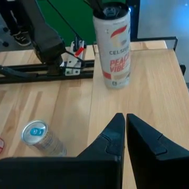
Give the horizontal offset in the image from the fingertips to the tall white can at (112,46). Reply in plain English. Seen from the wrist camera, the tall white can at (112,46) is offset from the fingertips by 0.010m to the left.
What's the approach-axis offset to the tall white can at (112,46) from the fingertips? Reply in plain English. Ignoring sideways offset, the tall white can at (112,46) is ahead of the fingertips along the gripper's axis by 0.208m.
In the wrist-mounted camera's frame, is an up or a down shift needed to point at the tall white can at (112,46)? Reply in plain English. In the wrist camera image, pointing straight at the tall white can at (112,46) requires the gripper to move up.
